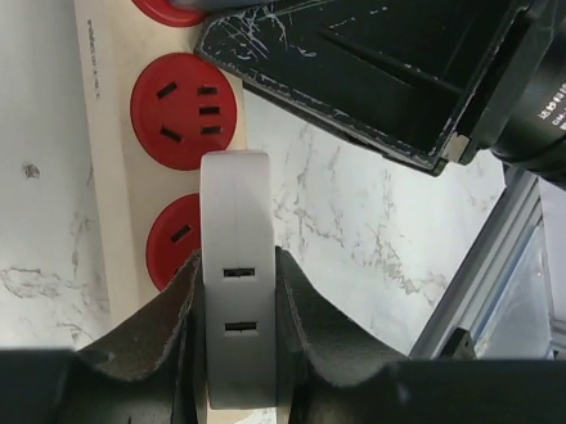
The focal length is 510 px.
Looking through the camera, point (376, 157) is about 33 centimetres away.
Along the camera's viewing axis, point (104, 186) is 16 centimetres out.
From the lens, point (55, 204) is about 18 centimetres away.
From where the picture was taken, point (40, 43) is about 16 centimetres away.
